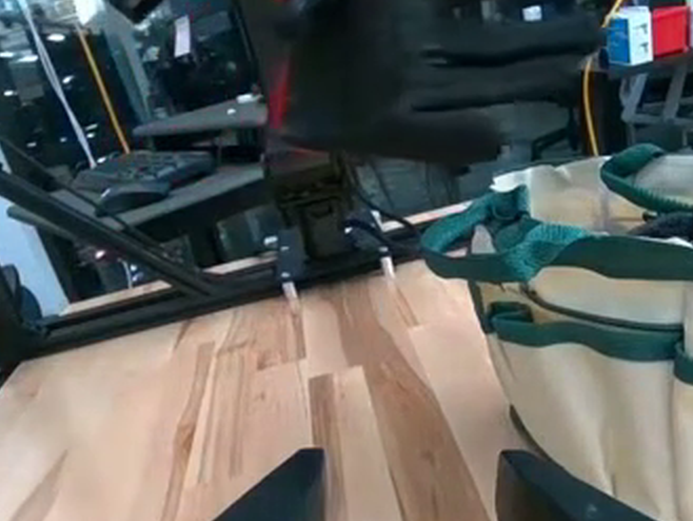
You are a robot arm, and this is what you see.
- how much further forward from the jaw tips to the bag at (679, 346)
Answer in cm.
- 13.0 centimetres.
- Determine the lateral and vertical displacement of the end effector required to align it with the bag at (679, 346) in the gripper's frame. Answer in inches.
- Right by 4.1 inches / down by 1.0 inches.
